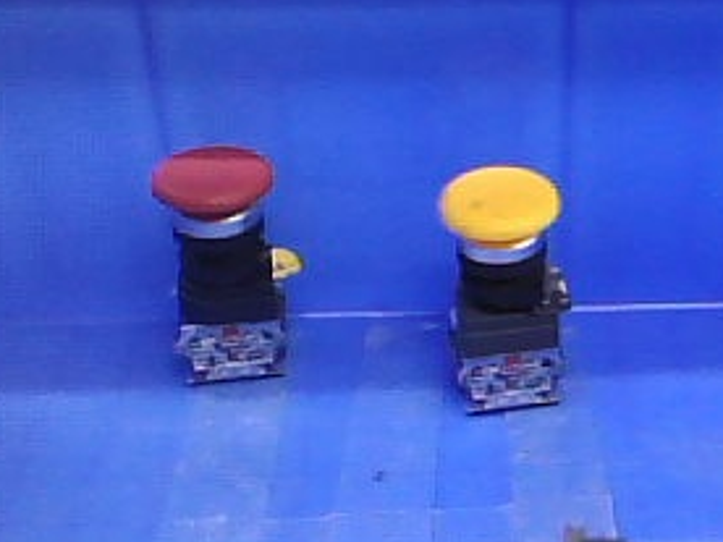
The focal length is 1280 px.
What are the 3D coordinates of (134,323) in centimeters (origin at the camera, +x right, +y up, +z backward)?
(-8.1, -1.9, -48.5)

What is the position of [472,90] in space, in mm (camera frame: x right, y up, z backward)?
(37, 60, -429)

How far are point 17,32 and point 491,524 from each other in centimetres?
21.7

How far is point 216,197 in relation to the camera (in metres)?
0.412

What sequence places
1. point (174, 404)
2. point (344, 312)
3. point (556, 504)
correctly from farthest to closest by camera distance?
point (344, 312)
point (174, 404)
point (556, 504)

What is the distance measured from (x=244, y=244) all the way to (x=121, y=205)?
0.198 ft

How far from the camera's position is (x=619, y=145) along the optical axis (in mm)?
435

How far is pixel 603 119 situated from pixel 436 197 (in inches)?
2.56

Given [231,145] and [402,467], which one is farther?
[231,145]

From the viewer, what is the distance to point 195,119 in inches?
17.43

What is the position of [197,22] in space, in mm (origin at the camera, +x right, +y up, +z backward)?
(-51, 79, -425)

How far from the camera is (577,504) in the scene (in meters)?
0.385

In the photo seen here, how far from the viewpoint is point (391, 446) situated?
1.366 feet

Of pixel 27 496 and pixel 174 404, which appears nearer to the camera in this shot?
pixel 27 496

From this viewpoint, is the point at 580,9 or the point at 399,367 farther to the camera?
the point at 399,367

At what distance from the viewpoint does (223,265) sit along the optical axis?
1.399 ft

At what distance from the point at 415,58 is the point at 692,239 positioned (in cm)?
12.0

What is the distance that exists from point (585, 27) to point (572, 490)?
150 mm

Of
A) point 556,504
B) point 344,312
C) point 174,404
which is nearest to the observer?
point 556,504

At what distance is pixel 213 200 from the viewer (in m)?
0.411

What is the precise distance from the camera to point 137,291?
480 mm

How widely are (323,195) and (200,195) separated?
5.4cm

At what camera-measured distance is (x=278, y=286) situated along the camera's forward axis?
44.6cm
